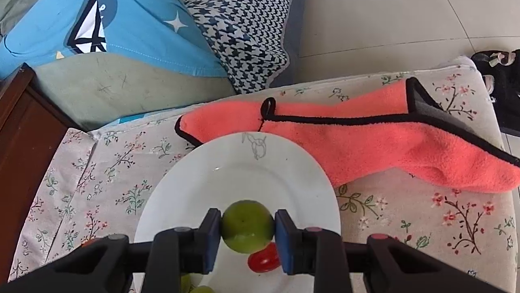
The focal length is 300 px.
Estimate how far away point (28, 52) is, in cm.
36.7
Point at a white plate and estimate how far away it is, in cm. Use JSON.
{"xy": [269, 170], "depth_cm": 26.3}
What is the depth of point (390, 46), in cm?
73.2
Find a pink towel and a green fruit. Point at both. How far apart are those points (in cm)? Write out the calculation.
Pink towel: pixel (395, 126), depth ≈ 19.5 cm
Green fruit: pixel (246, 224), depth ≈ 13.4 cm
Offset in the image plane ≈ 11.7 cm
Depth offset = 19.5 - 13.4 = 6.1 cm
Total distance = sqrt(offset in the image plane^2 + depth offset^2) = sqrt(11.7^2 + 6.1^2) = 13.2 cm
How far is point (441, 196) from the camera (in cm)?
19.8
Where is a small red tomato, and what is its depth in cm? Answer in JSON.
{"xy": [264, 261], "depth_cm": 21.3}
